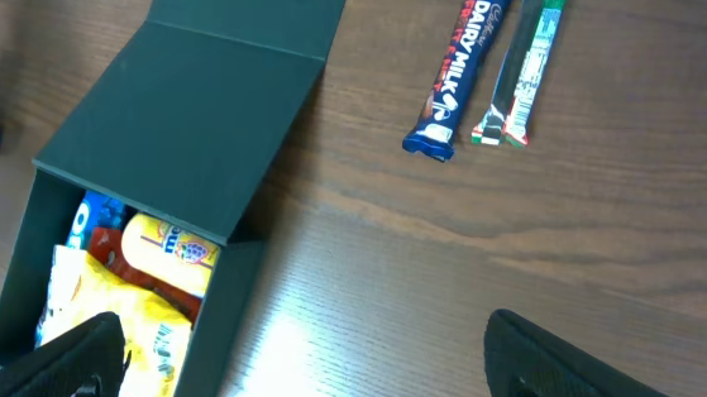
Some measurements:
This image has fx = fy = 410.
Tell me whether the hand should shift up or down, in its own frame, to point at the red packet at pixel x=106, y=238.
In the gripper's own frame, pointing straight at the red packet at pixel x=106, y=238 requires the gripper to move down.
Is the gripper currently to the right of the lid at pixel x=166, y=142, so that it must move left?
yes
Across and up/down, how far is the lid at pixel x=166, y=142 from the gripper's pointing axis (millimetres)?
To line the gripper up with the lid at pixel x=166, y=142 in its own frame, it should move 112 millimetres to the left and 32 millimetres down.
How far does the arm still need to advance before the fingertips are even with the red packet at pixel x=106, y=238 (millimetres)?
I'd say 260 millimetres.
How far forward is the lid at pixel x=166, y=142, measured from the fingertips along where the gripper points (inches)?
10.0 inches from the fingertips.
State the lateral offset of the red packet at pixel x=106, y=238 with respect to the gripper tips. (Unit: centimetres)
My estimate is 18.3 centimetres to the left.
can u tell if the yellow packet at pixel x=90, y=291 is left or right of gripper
The answer is left.
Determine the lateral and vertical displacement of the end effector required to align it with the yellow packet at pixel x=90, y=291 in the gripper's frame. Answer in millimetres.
You'd move 179 millimetres to the left and 151 millimetres down.
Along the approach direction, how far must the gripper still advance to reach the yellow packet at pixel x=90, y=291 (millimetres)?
About 209 millimetres, forward only.
